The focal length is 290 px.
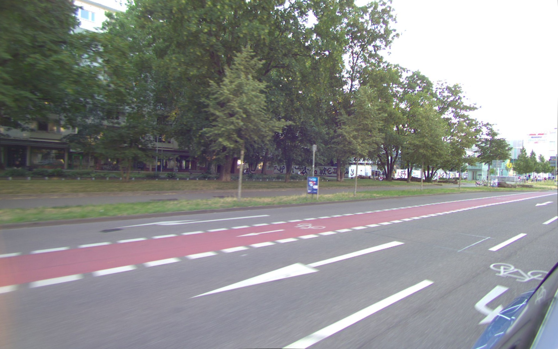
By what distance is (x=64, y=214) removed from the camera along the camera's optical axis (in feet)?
28.0

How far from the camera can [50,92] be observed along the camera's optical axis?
51.8 ft

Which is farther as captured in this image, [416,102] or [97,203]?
[416,102]

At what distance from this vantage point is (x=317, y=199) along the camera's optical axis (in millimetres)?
14978

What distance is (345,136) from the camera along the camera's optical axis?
17.9 metres

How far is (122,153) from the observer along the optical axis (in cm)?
1597

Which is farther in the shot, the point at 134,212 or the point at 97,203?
the point at 97,203

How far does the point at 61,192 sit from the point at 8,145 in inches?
1546

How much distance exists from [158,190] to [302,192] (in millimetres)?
8743

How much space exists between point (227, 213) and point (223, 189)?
732cm

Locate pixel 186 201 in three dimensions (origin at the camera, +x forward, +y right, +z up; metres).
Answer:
(12.95, -3.99, -1.30)

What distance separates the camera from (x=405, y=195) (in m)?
20.1

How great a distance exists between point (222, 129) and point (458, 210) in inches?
432

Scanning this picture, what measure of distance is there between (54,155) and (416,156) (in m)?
49.3

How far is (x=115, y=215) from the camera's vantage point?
899cm

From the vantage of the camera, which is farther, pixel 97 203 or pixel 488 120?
pixel 488 120

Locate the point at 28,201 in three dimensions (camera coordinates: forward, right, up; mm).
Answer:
(11011, -9403, -1124)

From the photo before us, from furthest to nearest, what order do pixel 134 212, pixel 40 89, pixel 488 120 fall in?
1. pixel 488 120
2. pixel 40 89
3. pixel 134 212

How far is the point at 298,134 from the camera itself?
923 inches

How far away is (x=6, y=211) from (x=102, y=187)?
560cm

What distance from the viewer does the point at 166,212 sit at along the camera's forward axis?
9877mm

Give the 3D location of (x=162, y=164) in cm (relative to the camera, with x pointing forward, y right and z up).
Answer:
(5331, -2086, 126)

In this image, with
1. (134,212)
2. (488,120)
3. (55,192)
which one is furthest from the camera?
(488,120)
